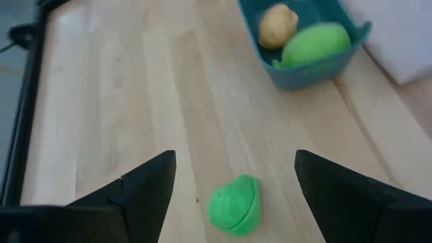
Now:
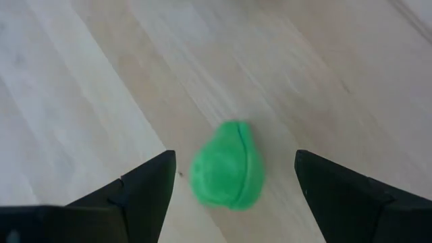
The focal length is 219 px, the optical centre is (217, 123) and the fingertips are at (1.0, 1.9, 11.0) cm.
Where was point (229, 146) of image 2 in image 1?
[243, 190]
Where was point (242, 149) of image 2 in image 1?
[251, 195]
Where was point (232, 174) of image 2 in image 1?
[240, 207]
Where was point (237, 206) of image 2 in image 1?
[235, 230]
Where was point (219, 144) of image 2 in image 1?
[235, 187]
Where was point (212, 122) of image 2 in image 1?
[234, 173]
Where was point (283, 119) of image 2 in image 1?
[284, 188]
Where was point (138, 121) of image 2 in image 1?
[183, 154]
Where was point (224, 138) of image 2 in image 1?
[240, 184]
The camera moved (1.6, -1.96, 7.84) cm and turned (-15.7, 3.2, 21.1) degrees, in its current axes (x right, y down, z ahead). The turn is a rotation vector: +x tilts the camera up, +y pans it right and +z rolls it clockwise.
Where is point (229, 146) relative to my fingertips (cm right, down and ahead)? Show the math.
Same point in image 1: (243, 190)
Lens distortion: small
With the camera's turn undone = (243, 190) rotated by (15.7, -3.2, -21.1) degrees = (241, 118)
Disparity in y = 118 − 146 = -28 px
Pixels from centre = 118 − 123 = -5 px
Depth = (focal length × move down − pixels from centre × move ahead) ÷ disparity = (219 × (-1.96) − (-5) × 7.84) ÷ (-28) = (-429.24 − (-39.2)) ÷ (-28) = -390.04 ÷ (-28) = 13.9 cm
Right of the camera = (x − centre x) × depth ÷ focal length = (229 − 217) × 13.9 ÷ 219 = 0.8 cm
Down from the camera = (y − centre y) × depth ÷ focal length = (146 − 123) × 13.9 ÷ 219 = 1.5 cm
From the fingertips = (right, down, depth) − fingertips = (0.8, 1.5, 13.9) − (1.0, 1.9, 11.0) = (-0.2, -0.4, 2.9) cm
Between the fingers? no
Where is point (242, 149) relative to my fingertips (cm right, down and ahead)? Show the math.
Same point in image 1: (251, 195)
Lens distortion: small
With the camera's turn undone = (251, 195) rotated by (15.7, -3.2, -21.1) degrees = (249, 120)
Disparity in y = 120 − 149 = -29 px
Pixels from centre = 120 − 123 = -3 px
Depth = (focal length × move down − pixels from centre × move ahead) ÷ disparity = (219 × (-1.96) − (-3) × 7.84) ÷ (-29) = (-429.24 − (-23.52)) ÷ (-29) = -405.72 ÷ (-29) = 14.0 cm
Right of the camera = (x − centre x) × depth ÷ focal length = (242 − 217) × 14.0 ÷ 219 = 1.6 cm
Down from the camera = (y − centre y) × depth ÷ focal length = (149 − 123) × 14.0 ÷ 219 = 1.7 cm
From the fingertips = (right, down, depth) − fingertips = (1.6, 1.7, 14.0) − (1.0, 1.9, 11.0) = (0.6, -0.2, 3.0) cm
Between the fingers? no
